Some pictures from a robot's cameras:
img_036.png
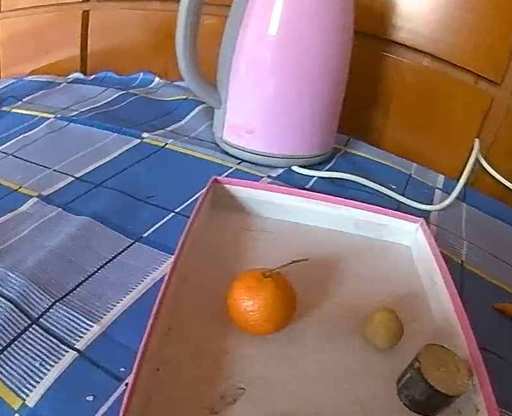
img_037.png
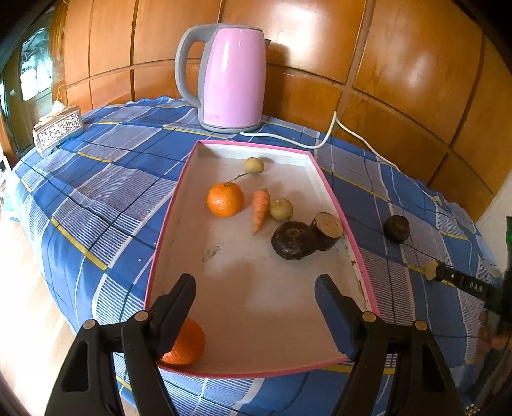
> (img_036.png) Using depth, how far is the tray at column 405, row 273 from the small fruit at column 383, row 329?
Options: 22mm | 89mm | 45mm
89mm
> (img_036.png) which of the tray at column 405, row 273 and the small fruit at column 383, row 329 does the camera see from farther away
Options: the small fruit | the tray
the tray
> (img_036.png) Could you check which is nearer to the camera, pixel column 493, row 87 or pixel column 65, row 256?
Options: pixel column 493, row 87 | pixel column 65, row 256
pixel column 65, row 256
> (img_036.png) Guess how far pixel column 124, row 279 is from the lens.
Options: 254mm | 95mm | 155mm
254mm
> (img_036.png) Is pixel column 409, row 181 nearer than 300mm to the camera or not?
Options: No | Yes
No
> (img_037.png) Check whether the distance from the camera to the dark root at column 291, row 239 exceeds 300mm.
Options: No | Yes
No
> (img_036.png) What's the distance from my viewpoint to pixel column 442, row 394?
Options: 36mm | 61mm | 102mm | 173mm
173mm
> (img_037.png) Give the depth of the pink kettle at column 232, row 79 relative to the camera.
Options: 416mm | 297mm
297mm
